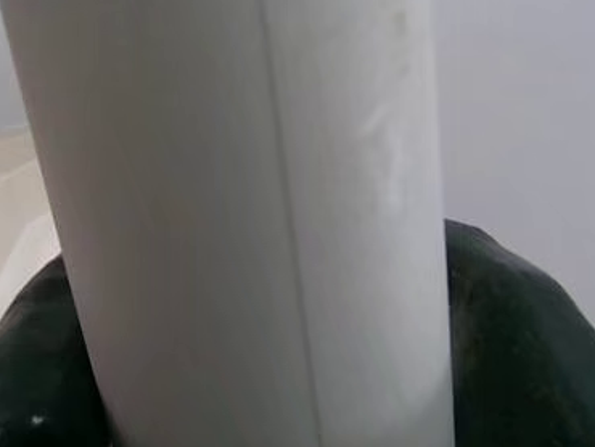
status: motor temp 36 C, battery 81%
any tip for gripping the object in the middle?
Grip evenly from both sides, gently.
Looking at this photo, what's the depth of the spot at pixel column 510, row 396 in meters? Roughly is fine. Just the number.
0.06
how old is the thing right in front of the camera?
Can't tell its age from a photo.
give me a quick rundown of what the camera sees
A smooth, white, column-like object fills most of the view, with a thin darker line running down it. Dark, rounded shapes, probably the gripper's fingers, sit on either side at the bottom. The background is a plain pale surface, with some beige at the left edge.
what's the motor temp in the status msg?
The motor temp is 36 C.
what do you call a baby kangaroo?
A joey.
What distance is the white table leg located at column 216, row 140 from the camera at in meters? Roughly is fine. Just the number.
0.05
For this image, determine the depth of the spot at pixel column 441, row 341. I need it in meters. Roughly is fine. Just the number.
0.07
